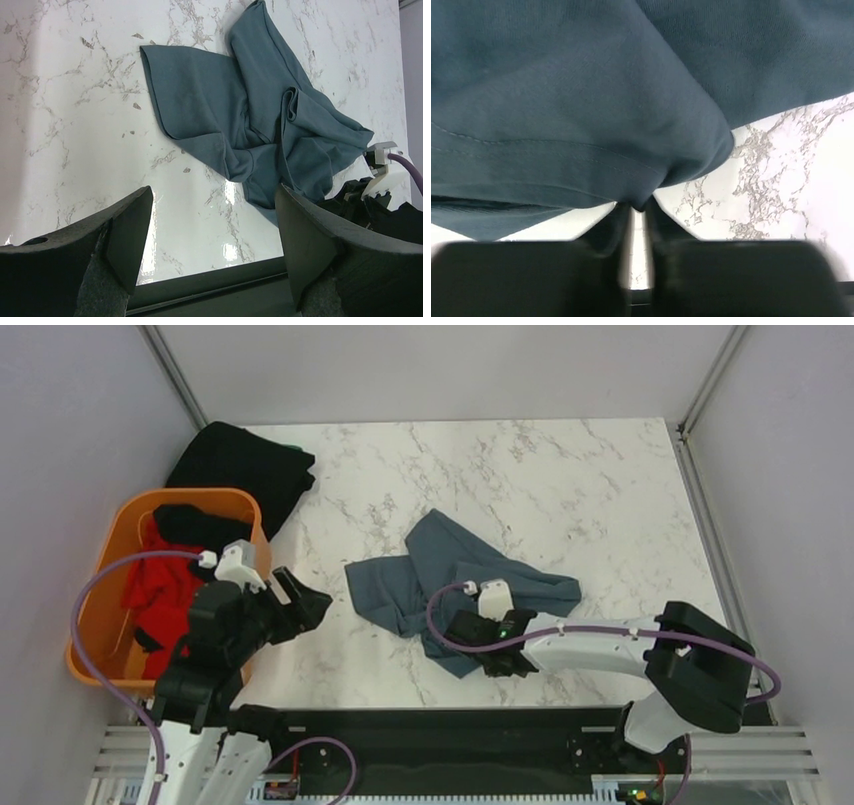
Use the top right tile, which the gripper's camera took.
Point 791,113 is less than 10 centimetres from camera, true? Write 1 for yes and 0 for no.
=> 0
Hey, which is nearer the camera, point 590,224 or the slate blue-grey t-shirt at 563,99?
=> The slate blue-grey t-shirt at 563,99
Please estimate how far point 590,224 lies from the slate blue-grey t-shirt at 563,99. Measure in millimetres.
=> 96 millimetres
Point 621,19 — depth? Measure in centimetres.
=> 7.9 centimetres
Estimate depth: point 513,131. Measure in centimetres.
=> 9.3 centimetres
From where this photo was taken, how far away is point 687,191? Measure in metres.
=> 0.165 metres
